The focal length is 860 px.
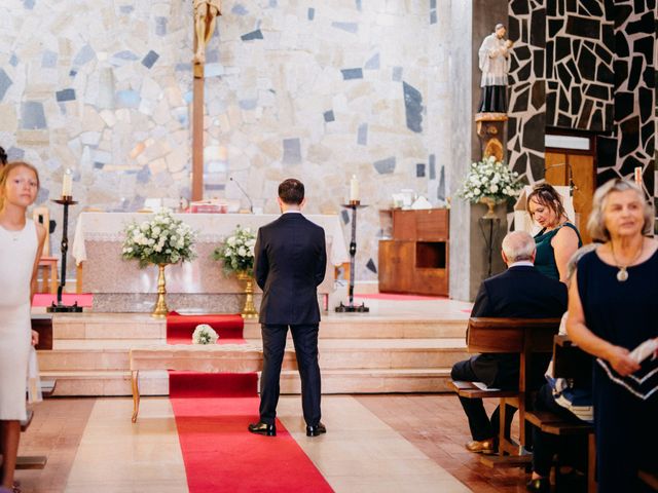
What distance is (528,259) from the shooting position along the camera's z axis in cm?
494

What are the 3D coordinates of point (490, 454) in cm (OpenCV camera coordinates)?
(100, 129, 531)

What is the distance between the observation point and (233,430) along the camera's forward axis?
19.2 ft

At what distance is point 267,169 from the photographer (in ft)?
41.3

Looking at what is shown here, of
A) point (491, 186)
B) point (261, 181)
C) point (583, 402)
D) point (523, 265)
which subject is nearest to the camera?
point (583, 402)

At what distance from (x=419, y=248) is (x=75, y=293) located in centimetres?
478

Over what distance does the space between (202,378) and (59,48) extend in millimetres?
6790

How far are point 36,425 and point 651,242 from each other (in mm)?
4361

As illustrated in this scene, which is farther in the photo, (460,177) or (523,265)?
(460,177)

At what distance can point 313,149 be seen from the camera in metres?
12.8

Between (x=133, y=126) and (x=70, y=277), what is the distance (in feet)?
7.55

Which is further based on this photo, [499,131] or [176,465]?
[499,131]

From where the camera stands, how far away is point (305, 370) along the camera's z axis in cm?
574

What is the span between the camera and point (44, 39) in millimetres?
11930

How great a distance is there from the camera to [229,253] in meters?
8.42

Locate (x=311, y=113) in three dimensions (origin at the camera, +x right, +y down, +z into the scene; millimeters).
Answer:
(-267, -1976, 12750)

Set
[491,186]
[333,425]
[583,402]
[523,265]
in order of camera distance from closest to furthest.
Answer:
[583,402], [523,265], [333,425], [491,186]

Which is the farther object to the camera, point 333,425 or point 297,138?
point 297,138

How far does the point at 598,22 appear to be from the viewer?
12.7 m

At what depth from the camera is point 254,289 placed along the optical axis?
892 cm

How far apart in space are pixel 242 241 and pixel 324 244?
2766 mm

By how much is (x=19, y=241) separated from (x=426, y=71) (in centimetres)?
1000

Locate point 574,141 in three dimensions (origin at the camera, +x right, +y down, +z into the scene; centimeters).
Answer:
(362, -156, 1269)
